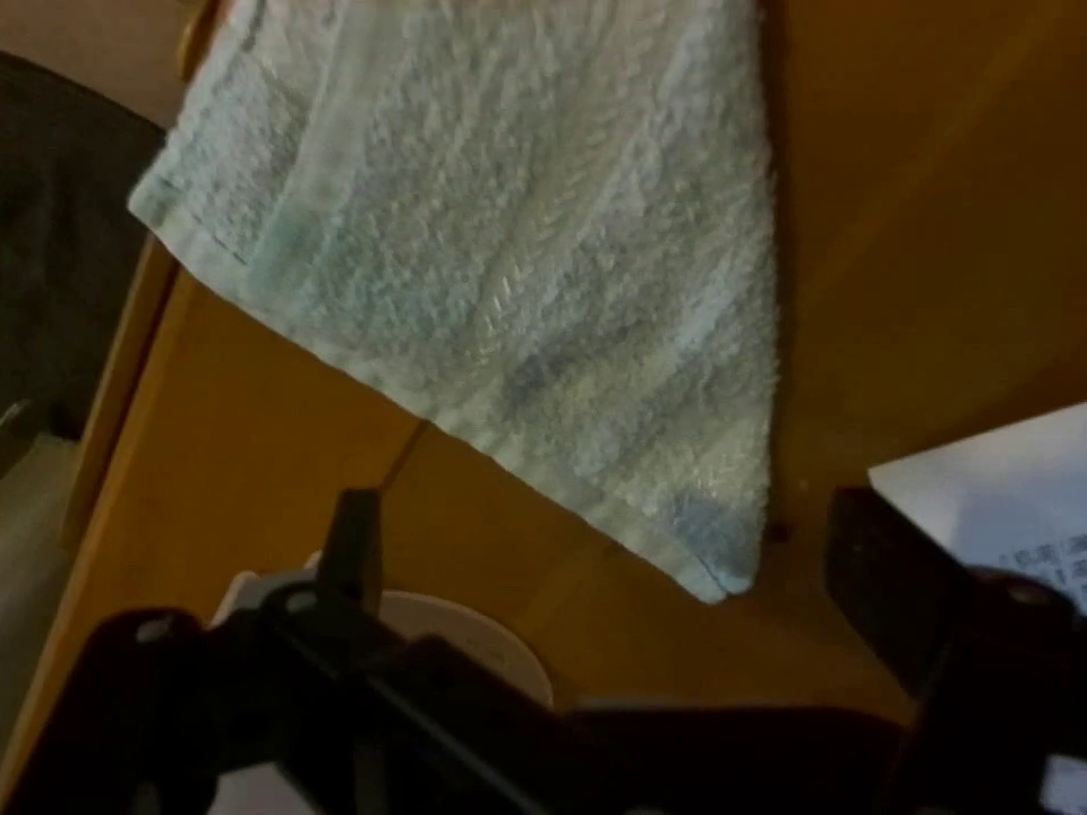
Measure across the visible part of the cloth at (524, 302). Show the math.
Real size: about 15.6 cm
Edges: (229, 302), (776, 302)
Size in pixels = 776 - 229 = 547 px
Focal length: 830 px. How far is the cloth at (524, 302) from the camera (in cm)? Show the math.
Distance = focal length * real size / size in pixels = 830 * 15.6 / 547 = 23.7 cm
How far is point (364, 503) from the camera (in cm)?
15.0
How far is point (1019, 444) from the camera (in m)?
0.251
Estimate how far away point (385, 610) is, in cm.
31.0
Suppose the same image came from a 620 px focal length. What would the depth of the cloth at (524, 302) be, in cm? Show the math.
Distance = focal length * real size / size in pixels = 620 * 15.6 / 547 = 17.7 cm
